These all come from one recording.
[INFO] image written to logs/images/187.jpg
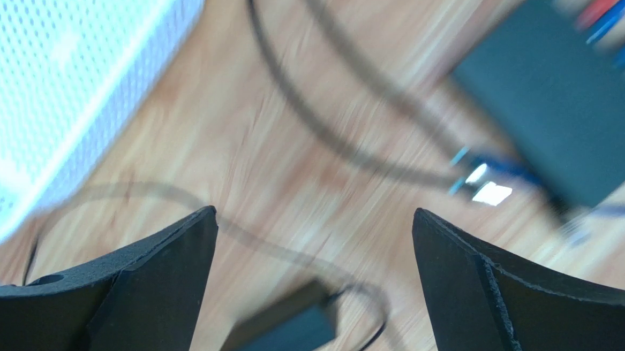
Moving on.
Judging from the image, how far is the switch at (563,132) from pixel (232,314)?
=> 33.3 centimetres
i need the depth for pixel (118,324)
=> 7.6 centimetres
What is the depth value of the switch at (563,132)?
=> 26.1 centimetres
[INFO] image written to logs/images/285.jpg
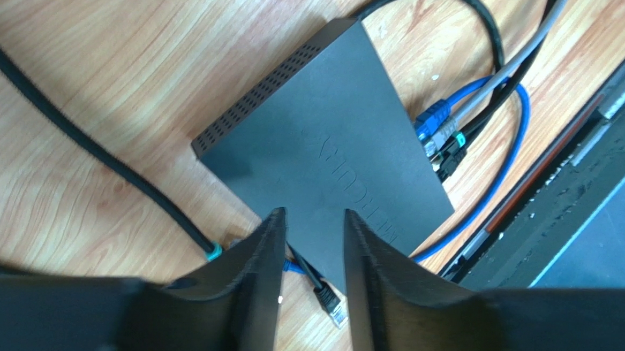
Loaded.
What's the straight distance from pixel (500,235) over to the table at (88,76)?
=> 36.1 centimetres
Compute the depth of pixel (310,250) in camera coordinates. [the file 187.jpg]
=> 33.1 centimetres
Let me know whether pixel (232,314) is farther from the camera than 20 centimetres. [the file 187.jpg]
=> yep
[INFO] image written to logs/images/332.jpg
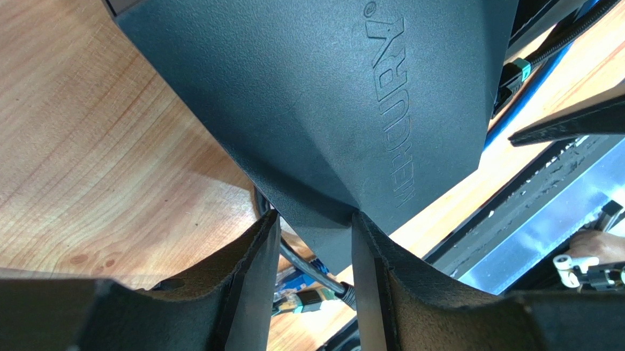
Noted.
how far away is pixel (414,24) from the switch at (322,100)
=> 3.0 centimetres
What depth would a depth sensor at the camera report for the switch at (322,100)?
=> 9.1 centimetres
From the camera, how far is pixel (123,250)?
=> 13.4 centimetres
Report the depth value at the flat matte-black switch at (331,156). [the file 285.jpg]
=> 18.6 centimetres
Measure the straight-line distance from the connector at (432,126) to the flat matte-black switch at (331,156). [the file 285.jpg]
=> 7.6 centimetres
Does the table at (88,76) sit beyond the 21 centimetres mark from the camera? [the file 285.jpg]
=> nope
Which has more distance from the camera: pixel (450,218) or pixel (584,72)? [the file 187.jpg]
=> pixel (450,218)
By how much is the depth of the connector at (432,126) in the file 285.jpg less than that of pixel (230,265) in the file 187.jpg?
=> 12.5 centimetres
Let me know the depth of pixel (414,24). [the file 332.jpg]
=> 8.7 centimetres
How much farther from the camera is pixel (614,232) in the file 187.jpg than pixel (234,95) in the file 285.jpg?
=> 10.9 centimetres
